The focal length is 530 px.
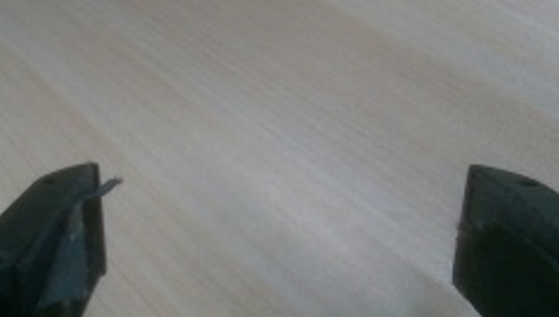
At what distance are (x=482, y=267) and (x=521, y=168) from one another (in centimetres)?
6.2

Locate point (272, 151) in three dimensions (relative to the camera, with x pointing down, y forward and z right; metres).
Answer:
(-0.002, 0.155, -0.002)

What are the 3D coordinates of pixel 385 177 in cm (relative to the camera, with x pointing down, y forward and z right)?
(0.5, 14.7, 2.9)

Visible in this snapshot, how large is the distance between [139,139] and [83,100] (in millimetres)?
27

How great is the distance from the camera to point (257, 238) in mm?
142

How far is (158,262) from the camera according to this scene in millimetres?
142

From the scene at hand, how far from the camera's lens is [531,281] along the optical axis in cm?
8.0

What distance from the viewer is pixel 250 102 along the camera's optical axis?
0.537ft

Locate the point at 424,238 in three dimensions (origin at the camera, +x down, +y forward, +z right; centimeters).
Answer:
(2.0, 13.8, 3.7)

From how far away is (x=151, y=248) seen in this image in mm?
144

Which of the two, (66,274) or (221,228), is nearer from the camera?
(66,274)

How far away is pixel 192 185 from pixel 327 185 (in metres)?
0.04

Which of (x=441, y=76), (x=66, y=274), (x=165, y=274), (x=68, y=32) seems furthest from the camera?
(x=68, y=32)

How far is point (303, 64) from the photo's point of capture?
168 mm

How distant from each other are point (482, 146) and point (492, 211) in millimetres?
64

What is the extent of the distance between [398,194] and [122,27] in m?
0.11

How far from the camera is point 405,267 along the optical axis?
0.443ft

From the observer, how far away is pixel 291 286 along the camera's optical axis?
13.5 centimetres

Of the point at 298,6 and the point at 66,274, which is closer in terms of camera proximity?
the point at 66,274

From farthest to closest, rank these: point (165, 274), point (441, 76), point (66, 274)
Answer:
point (441, 76) → point (165, 274) → point (66, 274)

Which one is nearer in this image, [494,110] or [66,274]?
[66,274]

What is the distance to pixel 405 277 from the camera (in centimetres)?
13.4

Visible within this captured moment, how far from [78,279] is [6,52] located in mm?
136
